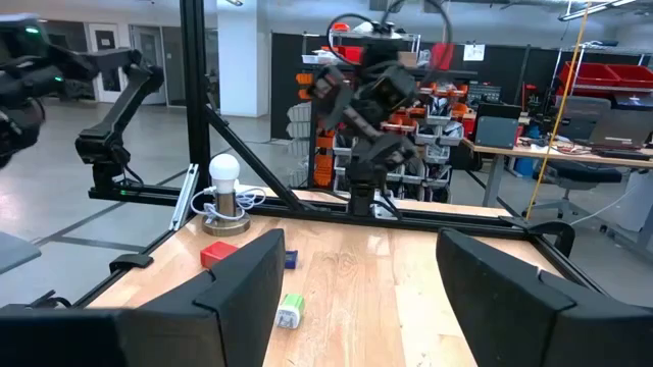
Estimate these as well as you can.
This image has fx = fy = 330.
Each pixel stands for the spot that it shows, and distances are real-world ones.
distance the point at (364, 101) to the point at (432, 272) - 311 millimetres
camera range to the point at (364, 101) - 476 millimetres
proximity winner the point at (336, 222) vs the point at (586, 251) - the point at (336, 222)
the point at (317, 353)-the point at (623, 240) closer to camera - the point at (317, 353)
